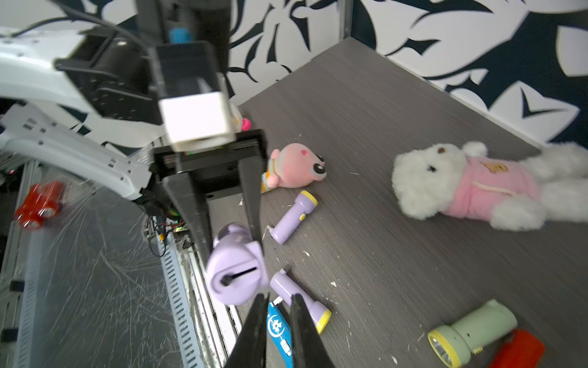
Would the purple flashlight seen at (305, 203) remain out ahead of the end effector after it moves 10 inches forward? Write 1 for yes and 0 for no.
1
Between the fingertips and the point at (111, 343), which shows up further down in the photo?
In the photo, the point at (111, 343) appears further down.
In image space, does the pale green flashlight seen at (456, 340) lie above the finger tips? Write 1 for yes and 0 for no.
0.
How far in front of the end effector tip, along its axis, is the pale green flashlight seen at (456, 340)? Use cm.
Something like 11.2 centimetres.
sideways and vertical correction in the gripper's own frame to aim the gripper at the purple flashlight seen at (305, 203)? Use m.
Move 0.045 metres right and 0.147 metres down.
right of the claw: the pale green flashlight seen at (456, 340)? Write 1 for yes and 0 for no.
1
